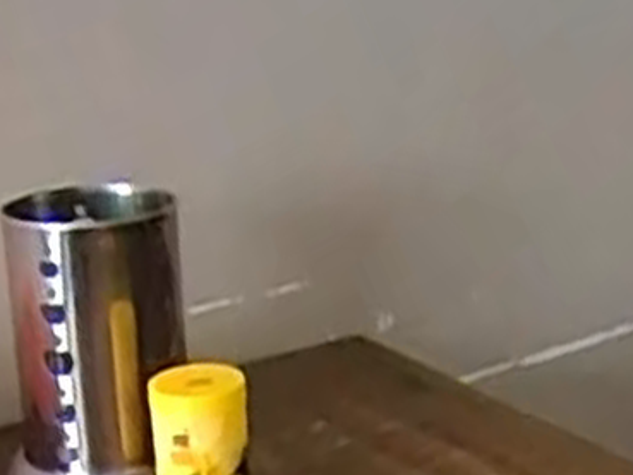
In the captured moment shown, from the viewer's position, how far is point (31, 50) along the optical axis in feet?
2.05

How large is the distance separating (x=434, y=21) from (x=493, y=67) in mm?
121

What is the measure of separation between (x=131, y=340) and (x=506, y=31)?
0.41 meters

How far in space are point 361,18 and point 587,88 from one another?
35.7 cm

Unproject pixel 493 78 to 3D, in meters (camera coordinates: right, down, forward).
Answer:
(0.139, -0.125, 1.059)

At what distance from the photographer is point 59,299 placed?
69.2cm

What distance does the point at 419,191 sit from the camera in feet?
3.53

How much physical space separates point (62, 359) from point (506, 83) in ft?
1.63

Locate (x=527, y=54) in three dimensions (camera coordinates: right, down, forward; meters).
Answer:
(0.167, -0.145, 1.068)

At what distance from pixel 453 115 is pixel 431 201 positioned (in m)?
0.08

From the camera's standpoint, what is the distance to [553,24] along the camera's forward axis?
1069mm

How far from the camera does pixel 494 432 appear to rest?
0.80 m

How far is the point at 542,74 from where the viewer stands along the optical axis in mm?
1097

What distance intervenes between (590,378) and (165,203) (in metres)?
0.55

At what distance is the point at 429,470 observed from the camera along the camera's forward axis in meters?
0.75

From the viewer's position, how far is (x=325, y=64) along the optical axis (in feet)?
2.87

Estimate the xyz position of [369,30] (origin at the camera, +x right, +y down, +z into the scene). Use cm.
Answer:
(3.5, -13.4, 88.4)

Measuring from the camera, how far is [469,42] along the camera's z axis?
1002 mm
